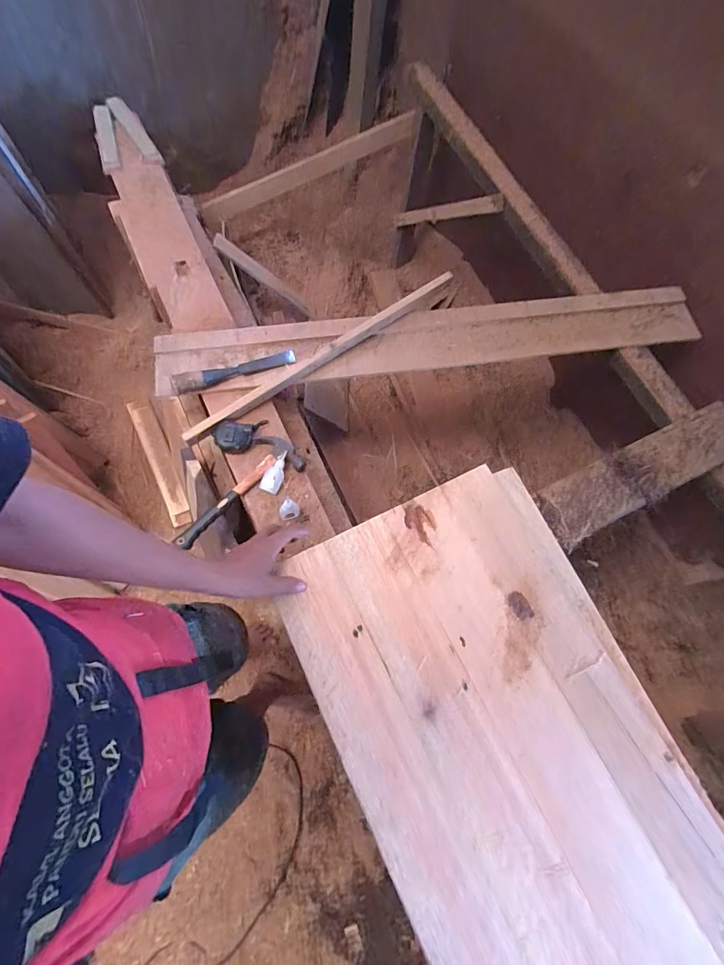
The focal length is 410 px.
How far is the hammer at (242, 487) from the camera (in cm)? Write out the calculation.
Edges: (172, 540), (288, 444)
True span parallel to the image plane ≈ 28.2 cm
Span in pixels = sqrt((288 - 172)^2 + (540 - 444)^2) = 151 px
Depth = focal length * true span / span in pixels = 410 * 28.2 / 151 = 76.6 cm
